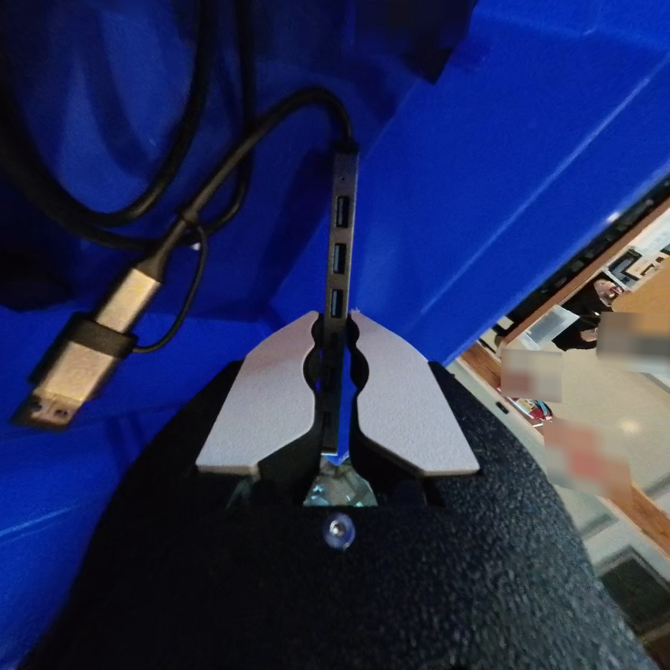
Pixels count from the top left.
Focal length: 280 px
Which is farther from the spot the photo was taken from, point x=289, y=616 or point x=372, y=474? Point x=372, y=474, I'd say.
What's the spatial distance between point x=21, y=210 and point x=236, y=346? Straight line: 9.6 cm.
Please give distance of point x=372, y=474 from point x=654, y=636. Around 433.7 cm, point to point.
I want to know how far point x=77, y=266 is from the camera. Close to 10.3 cm.
